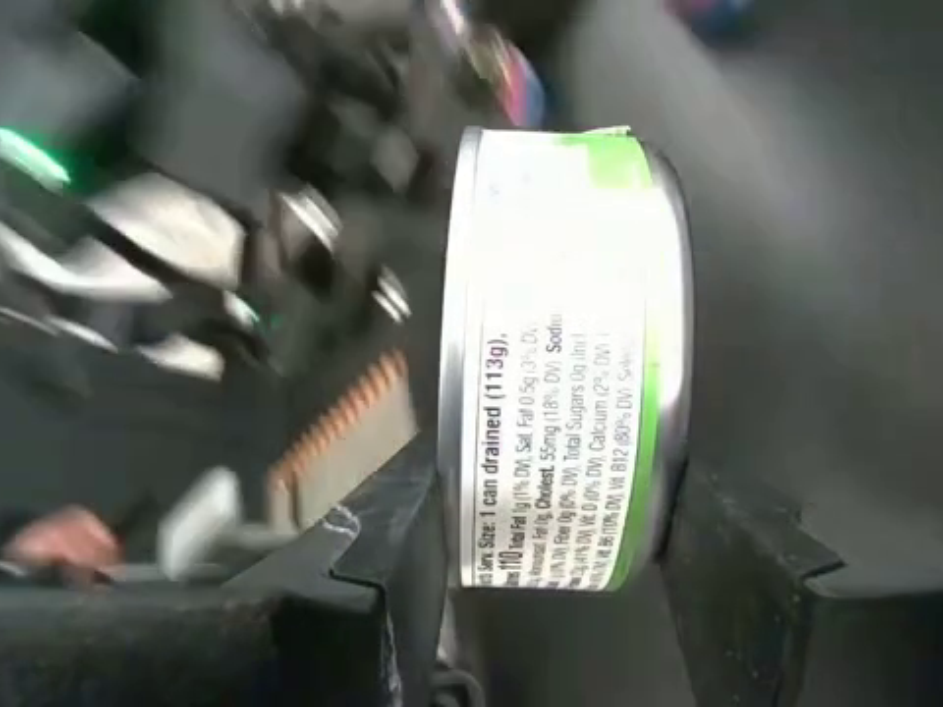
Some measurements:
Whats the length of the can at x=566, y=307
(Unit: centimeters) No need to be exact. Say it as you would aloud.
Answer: seven centimetres
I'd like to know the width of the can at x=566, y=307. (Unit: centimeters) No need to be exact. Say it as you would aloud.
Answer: three centimetres
